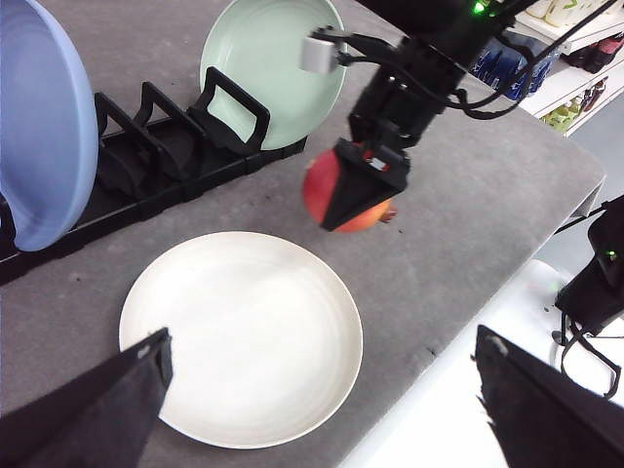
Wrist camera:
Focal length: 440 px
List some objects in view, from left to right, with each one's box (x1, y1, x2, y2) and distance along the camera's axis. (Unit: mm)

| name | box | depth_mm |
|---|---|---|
| light blue plate | [0, 0, 98, 252] | 358 |
| black dish rack | [0, 67, 306, 285] | 432 |
| white plate | [120, 232, 363, 448] | 396 |
| light green plate | [201, 0, 345, 150] | 568 |

